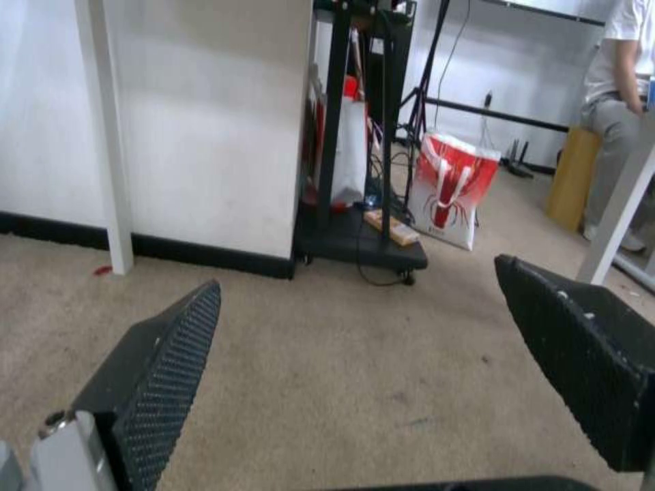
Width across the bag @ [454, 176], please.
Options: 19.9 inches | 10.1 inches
10.1 inches
